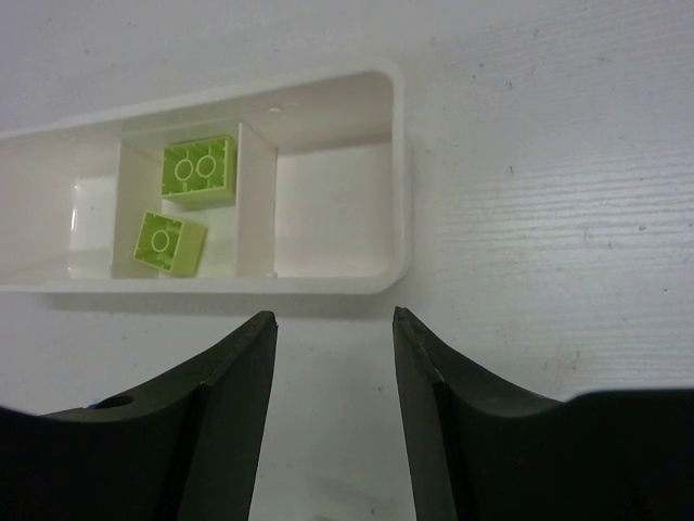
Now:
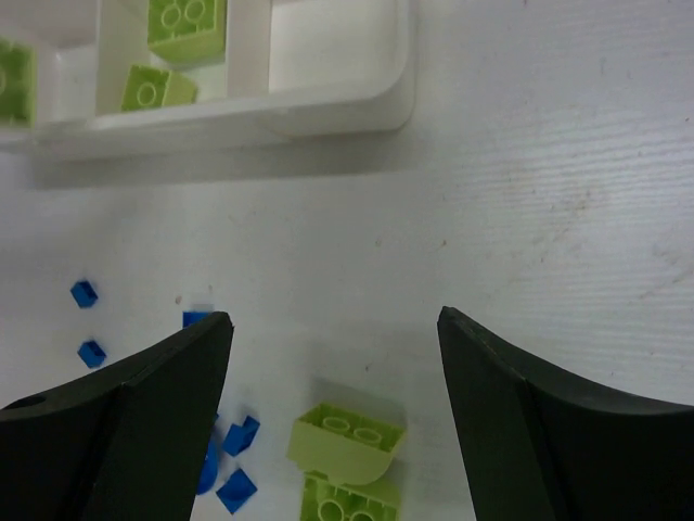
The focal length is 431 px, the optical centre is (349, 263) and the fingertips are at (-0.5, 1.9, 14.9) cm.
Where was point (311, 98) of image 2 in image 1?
[315, 289]
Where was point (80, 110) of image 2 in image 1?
[97, 239]
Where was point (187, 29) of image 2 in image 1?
[198, 183]
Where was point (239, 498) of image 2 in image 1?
out of view
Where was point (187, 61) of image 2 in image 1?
[198, 203]
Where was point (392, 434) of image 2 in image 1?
out of view
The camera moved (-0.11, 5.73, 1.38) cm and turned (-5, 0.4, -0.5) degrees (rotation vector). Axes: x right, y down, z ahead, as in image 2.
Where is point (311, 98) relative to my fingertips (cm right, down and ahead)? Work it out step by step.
Same point in image 1: (315, 289)
Lens distortion: small
Without the rotation = (315, 289) rotated by (5, -0.4, 0.5) degrees = (312, 251)
Disparity in y = 251 - 98 = 153 px
Pixels from centre = 251 - 263 = -12 px
Depth = (focal length * move down - pixels from centre * move ahead) / disparity = (431 * 5.73 - (-12) * 1.38) / 153 = (2469.63 - (-16.56)) / 153 = 2486.19 / 153 = 16.2 cm
Right of the camera = (x - centre x) * depth / focal length = (311 - 349) * 16.2 / 431 = -1.4 cm
Down from the camera = (y - centre y) * depth / focal length = (98 - 263) * 16.2 / 431 = -6.2 cm
Offset = (right, down, depth) - fingertips = (-1.4, -6.2, 16.2) - (-0.5, 1.9, 14.9) = (-0.9, -8.1, 1.3) cm
Would the fingertips close on that exact spot? no
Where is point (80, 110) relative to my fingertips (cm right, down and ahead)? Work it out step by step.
Same point in image 1: (97, 239)
Lens distortion: small
Without the rotation = (97, 239) rotated by (5, -0.4, 0.5) degrees = (91, 199)
Disparity in y = 199 - 110 = 89 px
Pixels from centre = 199 - 263 = -64 px
Depth = (focal length * move down - pixels from centre * move ahead) / disparity = (431 * 5.73 - (-64) * 1.38) / 89 = (2469.63 - (-88.32)) / 89 = 2557.95 / 89 = 28.7 cm
Right of the camera ≈ -18.1 cm
Down from the camera ≈ -10.4 cm
Offset = (right, down, depth) - fingertips = (-18.1, -10.4, 28.7) - (-0.5, 1.9, 14.9) = (-17.6, -12.3, 13.8) cm
Would the fingertips close on that exact spot? no
